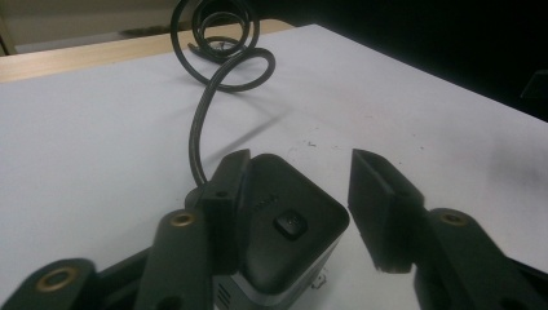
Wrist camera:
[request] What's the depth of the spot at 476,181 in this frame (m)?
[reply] 0.270
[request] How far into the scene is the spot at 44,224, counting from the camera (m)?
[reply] 0.161
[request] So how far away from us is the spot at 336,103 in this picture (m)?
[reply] 0.331
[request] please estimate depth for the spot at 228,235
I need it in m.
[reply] 0.076
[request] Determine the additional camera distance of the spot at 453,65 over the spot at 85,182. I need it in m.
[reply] 0.372
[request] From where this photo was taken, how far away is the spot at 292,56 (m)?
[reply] 0.410
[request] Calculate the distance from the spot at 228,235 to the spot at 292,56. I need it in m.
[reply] 0.376
